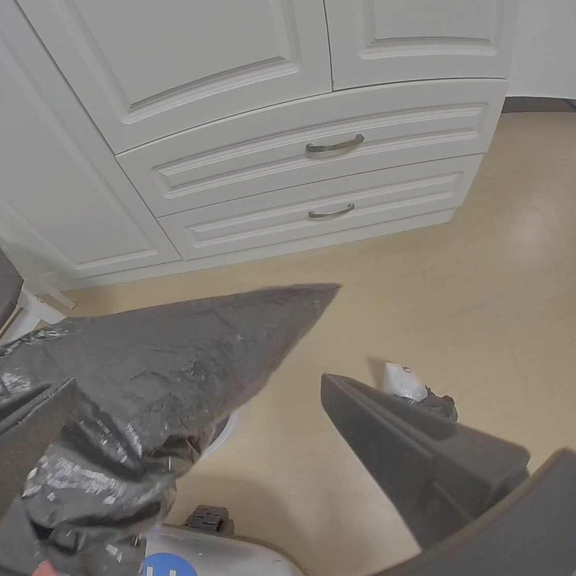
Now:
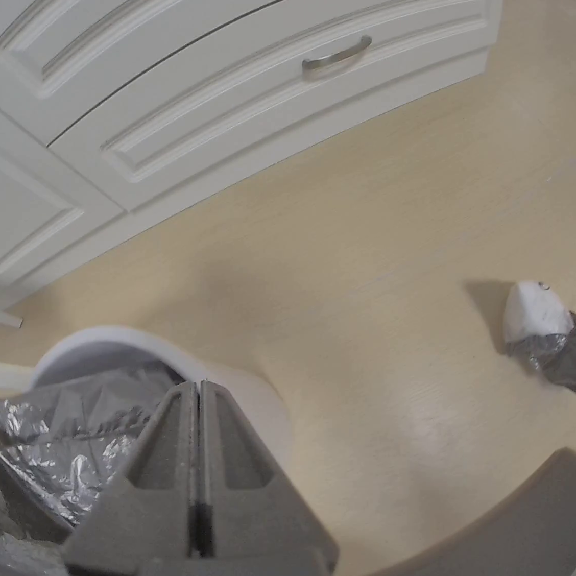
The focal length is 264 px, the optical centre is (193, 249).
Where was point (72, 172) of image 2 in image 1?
[163, 233]
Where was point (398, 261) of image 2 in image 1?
[332, 334]
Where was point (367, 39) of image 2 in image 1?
[352, 205]
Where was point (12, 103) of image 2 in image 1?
[148, 193]
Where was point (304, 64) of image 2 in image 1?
[310, 214]
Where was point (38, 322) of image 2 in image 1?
[90, 310]
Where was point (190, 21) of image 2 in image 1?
[255, 186]
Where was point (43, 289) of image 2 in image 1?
[100, 286]
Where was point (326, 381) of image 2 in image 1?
[273, 389]
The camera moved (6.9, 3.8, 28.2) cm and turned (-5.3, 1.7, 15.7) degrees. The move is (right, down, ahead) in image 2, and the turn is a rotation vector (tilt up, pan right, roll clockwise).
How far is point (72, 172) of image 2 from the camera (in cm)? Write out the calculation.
Match in image 1: (163, 233)
Lens distortion: too large to triangulate
Depth by eye ≈ 36.1 cm
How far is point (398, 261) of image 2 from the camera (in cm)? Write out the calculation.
Match in image 1: (332, 334)
Lens distortion: too large to triangulate
Depth by eye ≈ 30.4 cm
